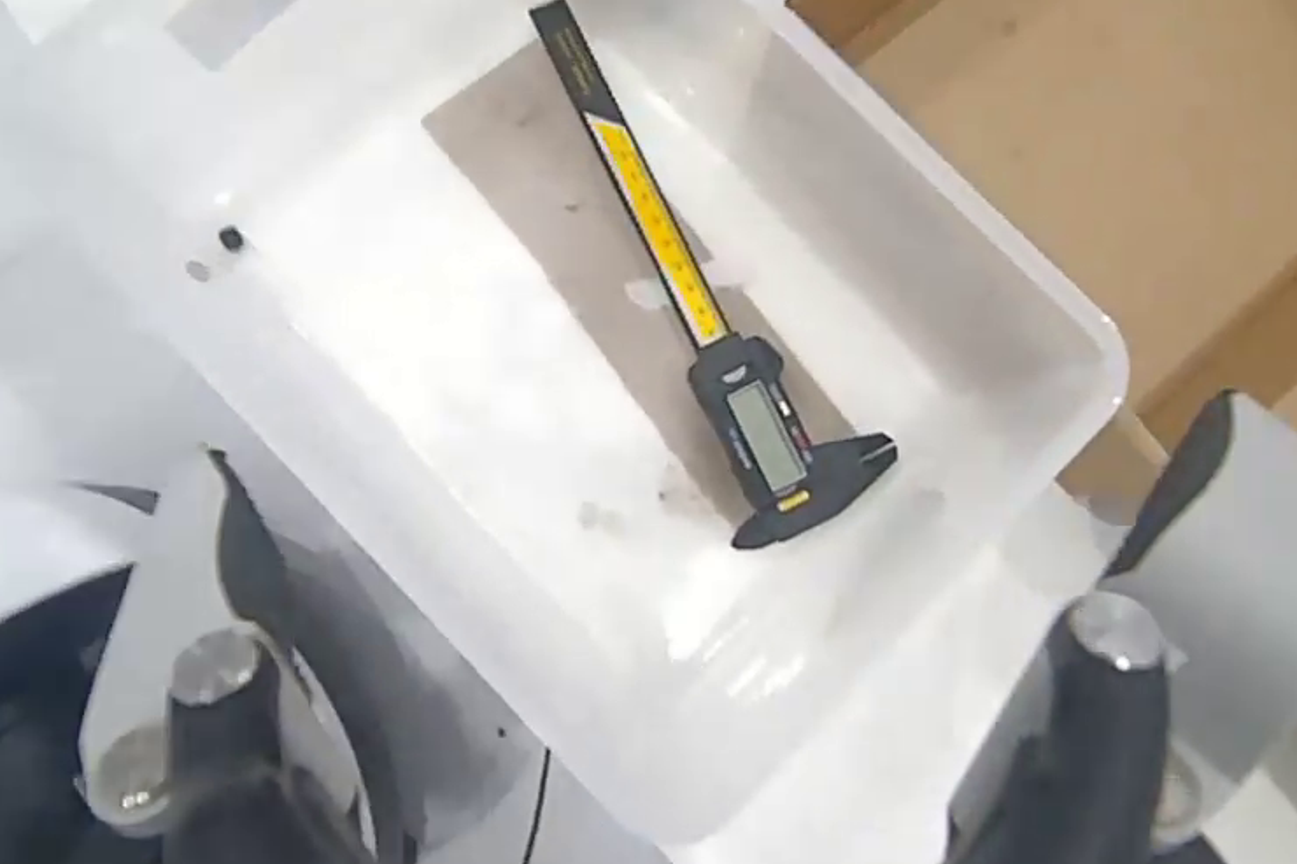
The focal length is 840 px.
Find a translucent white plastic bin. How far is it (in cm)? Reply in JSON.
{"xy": [263, 77], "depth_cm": 30.8}
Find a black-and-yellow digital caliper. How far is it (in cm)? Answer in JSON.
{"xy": [793, 477], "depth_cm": 31.2}
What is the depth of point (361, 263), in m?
0.330
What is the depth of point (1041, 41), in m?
0.358
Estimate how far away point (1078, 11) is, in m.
0.361
